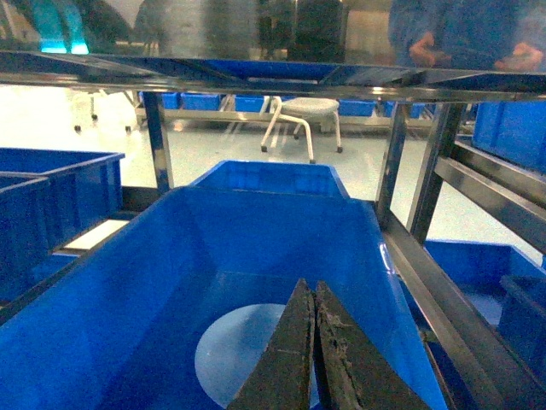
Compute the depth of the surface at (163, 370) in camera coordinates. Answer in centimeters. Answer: 43.8 cm.
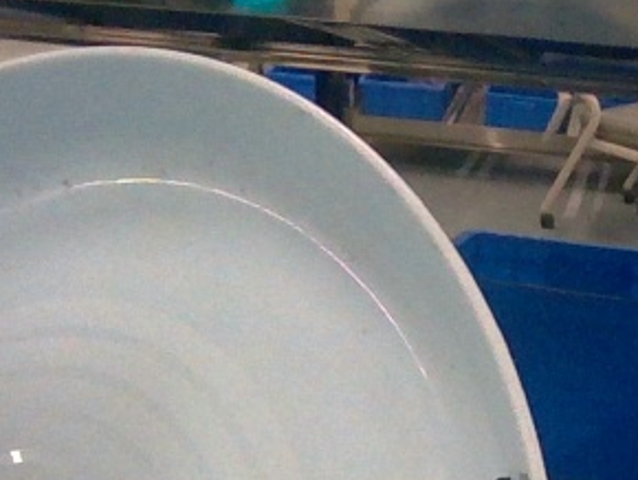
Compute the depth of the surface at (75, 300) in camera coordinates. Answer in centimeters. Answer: 14.6 cm.
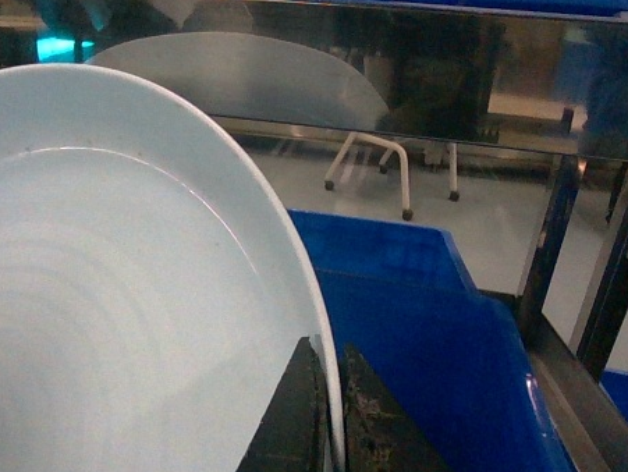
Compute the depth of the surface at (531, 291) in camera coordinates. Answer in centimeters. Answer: 97.0 cm.
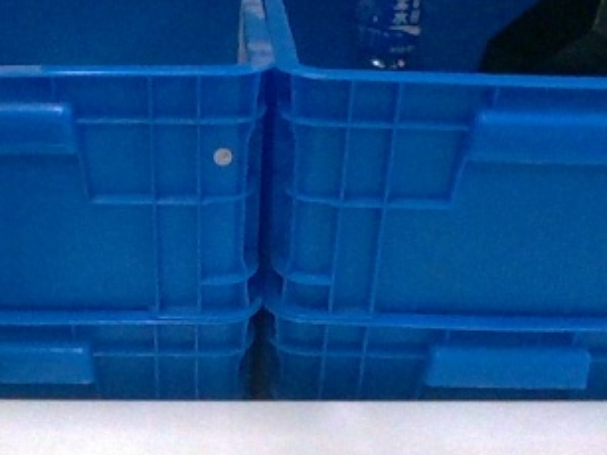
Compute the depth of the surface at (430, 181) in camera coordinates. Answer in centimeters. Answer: 46.9 cm.
